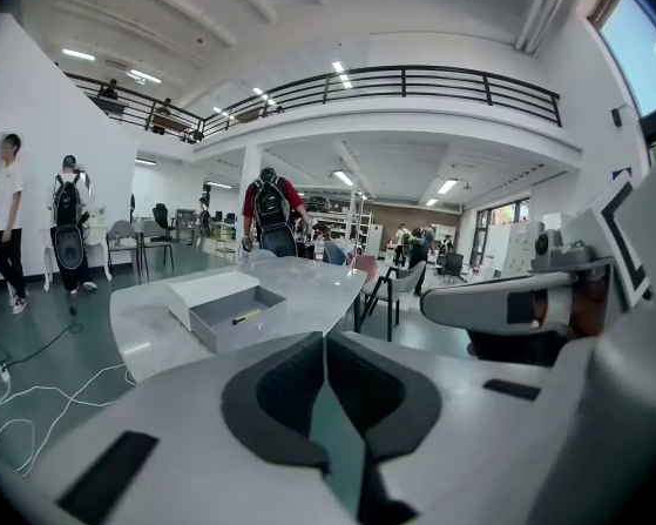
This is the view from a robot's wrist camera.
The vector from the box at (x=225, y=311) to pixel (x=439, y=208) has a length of 20.0 ft.
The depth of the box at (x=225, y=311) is 1.6 ft.
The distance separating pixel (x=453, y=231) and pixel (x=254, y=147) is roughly 19.1 ft.
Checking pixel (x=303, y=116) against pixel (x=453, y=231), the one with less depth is pixel (x=303, y=116).
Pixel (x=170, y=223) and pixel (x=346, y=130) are 17.8 ft apart.
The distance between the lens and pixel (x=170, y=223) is 13.6 ft.
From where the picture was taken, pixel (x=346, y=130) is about 6.8 ft away.
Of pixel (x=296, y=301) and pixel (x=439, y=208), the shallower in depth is pixel (x=296, y=301).
